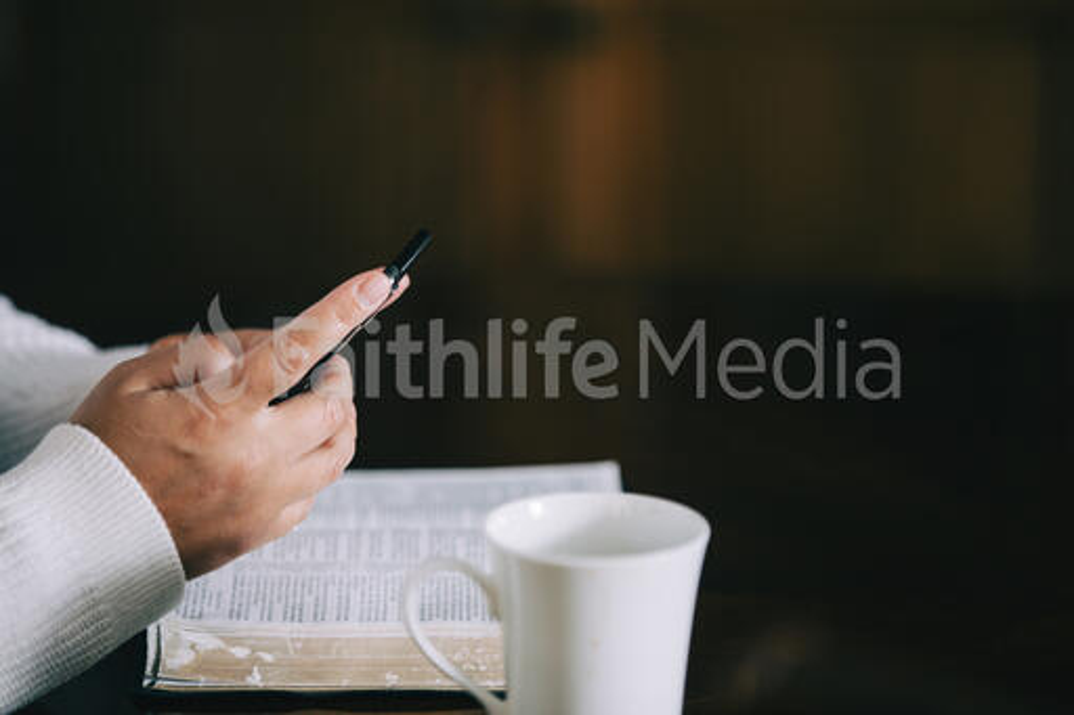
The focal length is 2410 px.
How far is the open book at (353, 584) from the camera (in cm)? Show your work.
Edge pixels: (145, 682), (618, 468)
True size ≈ 24.8 cm
Apparent size = √((618 - 145)² + (682 - 468)²) = 519 px
Distance from the camera = focal length × true size / apparent size = 2410 × 24.8 / 519 = 115.2 cm
